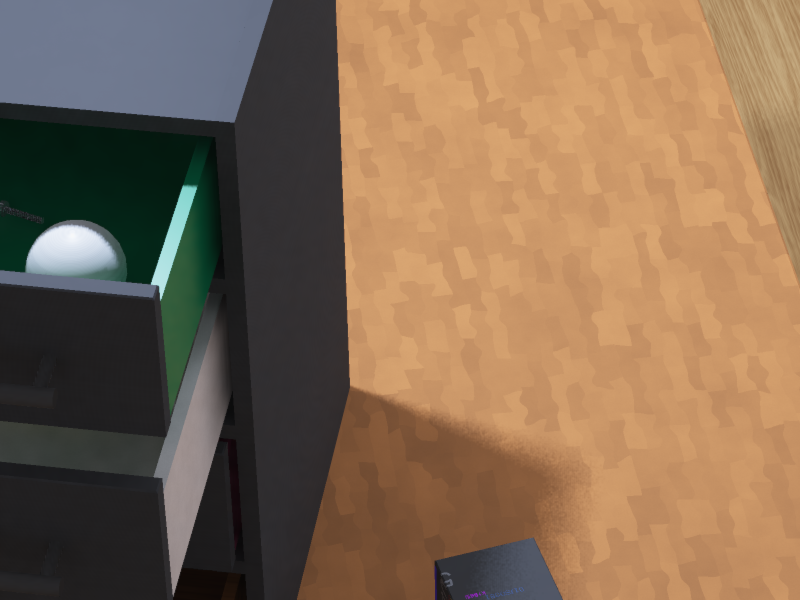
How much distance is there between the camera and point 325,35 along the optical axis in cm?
215.3

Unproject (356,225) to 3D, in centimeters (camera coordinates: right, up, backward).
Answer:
(-3.2, 5.6, -253.8)

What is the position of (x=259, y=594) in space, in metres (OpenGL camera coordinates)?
(-0.087, -0.183, -2.120)

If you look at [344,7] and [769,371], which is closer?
[769,371]

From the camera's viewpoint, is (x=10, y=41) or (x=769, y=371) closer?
(x=10, y=41)

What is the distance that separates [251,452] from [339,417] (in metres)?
0.333

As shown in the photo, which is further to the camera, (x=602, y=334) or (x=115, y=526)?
(x=602, y=334)

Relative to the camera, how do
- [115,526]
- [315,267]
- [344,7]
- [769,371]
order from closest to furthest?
[115,526], [315,267], [769,371], [344,7]

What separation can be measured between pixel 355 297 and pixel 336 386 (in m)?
0.150

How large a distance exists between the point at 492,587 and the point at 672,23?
0.715 m

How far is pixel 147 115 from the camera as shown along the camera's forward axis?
73.93 inches

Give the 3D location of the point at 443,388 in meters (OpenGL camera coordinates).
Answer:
(0.031, -0.062, -2.403)

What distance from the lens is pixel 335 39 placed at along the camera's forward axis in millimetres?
2195

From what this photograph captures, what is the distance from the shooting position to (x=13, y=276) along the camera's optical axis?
179.9cm

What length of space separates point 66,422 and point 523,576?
16.17 inches

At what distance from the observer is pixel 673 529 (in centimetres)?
229.5

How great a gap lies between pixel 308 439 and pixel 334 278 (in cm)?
11.7

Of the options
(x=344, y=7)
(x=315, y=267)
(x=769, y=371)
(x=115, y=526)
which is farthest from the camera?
(x=344, y=7)

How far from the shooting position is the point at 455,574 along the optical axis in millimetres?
2156

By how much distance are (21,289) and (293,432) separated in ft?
1.352

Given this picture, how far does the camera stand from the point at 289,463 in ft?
7.119

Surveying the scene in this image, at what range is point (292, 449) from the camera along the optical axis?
2.177m

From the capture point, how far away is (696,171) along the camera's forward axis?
101.50 inches
